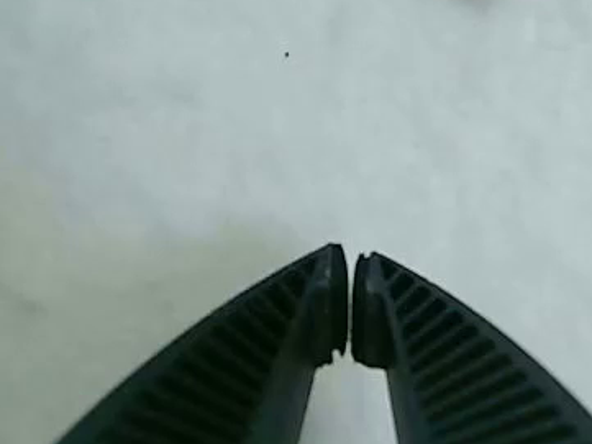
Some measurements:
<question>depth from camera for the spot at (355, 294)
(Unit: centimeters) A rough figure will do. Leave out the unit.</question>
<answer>13</answer>
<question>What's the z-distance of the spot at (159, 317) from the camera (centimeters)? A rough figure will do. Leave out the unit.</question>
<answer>16</answer>
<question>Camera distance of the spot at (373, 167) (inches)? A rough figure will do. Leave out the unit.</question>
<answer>6</answer>
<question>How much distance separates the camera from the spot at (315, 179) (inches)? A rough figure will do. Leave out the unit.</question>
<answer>6</answer>
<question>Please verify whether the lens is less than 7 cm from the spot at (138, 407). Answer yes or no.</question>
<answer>No.</answer>
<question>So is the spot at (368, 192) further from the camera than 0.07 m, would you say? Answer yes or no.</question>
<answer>Yes.</answer>
